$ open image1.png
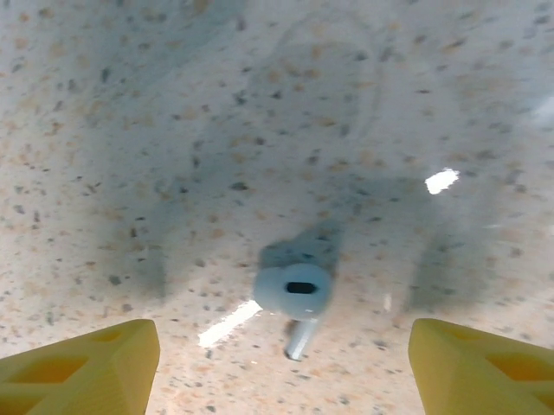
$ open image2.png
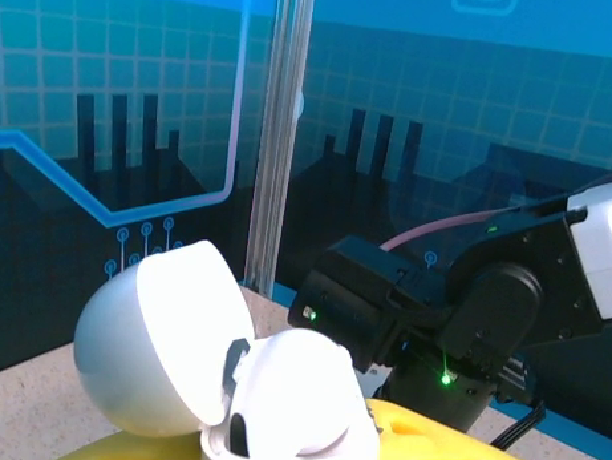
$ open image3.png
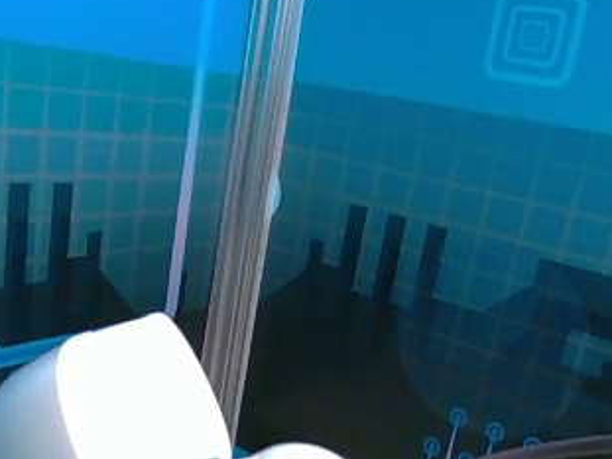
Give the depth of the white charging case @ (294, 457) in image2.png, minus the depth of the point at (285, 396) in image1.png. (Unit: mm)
-58 mm.
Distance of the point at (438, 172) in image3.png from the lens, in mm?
718 mm.
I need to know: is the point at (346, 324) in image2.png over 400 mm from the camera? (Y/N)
N.
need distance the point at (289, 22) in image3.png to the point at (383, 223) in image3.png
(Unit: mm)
219 mm.
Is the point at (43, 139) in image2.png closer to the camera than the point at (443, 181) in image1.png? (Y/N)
N.
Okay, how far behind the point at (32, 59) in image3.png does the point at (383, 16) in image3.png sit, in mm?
146 mm.
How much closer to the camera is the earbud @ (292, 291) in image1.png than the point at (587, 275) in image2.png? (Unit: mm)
150 mm.
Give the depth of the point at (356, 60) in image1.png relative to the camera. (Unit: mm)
80 mm.
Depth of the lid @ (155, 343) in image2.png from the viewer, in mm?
51 mm.
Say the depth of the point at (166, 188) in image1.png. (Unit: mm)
93 mm.
